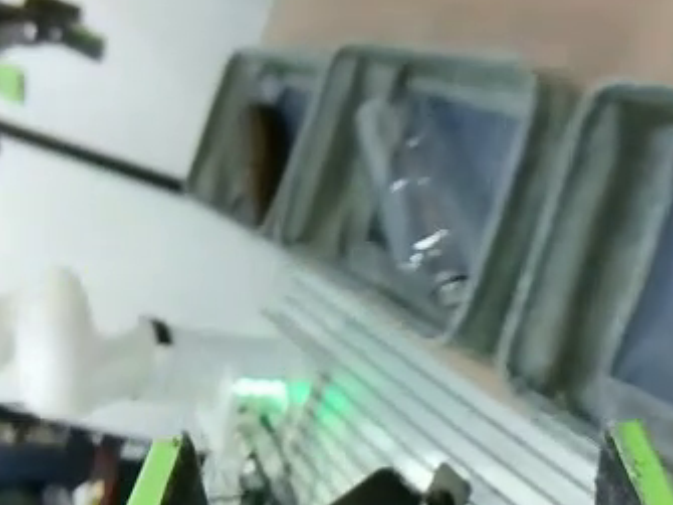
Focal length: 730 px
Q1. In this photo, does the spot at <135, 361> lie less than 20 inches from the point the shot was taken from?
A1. no

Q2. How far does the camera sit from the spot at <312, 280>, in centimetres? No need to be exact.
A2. 109 centimetres

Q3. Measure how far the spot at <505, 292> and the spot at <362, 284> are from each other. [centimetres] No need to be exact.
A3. 18 centimetres

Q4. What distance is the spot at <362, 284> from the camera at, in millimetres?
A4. 660 millimetres

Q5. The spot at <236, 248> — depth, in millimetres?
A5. 1634 millimetres

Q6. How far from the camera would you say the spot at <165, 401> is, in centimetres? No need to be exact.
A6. 100 centimetres

